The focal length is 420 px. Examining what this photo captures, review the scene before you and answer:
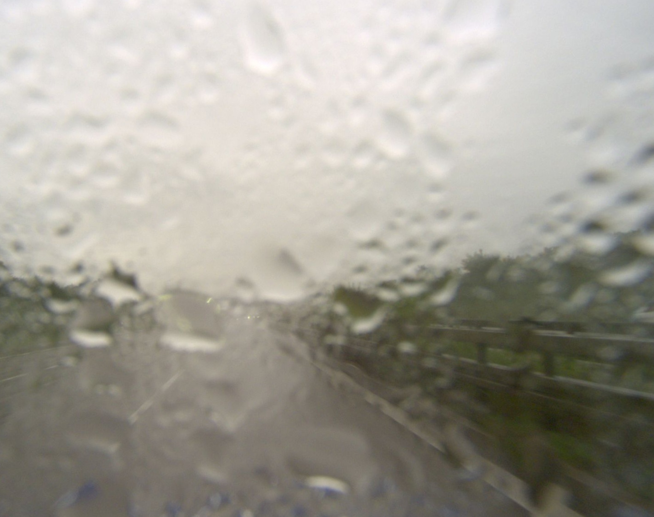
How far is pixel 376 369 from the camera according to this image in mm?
10249

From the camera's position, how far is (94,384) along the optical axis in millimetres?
9009

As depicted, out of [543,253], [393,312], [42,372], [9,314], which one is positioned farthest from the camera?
[543,253]

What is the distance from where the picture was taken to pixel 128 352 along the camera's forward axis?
55.0 ft

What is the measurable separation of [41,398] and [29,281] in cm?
3552

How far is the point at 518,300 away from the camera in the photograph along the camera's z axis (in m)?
45.1

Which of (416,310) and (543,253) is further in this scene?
(543,253)

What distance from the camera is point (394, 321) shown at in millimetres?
13785

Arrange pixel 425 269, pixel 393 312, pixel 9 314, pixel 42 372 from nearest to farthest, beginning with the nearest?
pixel 42 372 < pixel 393 312 < pixel 9 314 < pixel 425 269

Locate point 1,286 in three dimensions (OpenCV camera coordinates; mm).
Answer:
(-26505, 1981, 29291)

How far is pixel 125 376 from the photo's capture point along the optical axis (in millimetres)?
10266

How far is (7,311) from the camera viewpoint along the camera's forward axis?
2842 cm

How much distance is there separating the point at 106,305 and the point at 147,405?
56.4m

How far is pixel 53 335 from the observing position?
102 ft

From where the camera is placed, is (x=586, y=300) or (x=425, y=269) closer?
(x=586, y=300)

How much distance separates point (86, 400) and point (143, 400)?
1213 millimetres

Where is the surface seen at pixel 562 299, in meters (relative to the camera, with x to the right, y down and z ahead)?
(18.84, 3.84, 39.75)

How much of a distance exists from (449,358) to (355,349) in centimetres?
391

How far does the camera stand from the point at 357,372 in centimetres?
1021

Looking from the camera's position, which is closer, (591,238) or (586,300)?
(586,300)

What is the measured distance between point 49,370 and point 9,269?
1008 inches

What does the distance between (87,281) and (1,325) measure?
23179mm

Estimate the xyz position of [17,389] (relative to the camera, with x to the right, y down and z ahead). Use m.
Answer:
(-7.27, 3.02, 8.21)
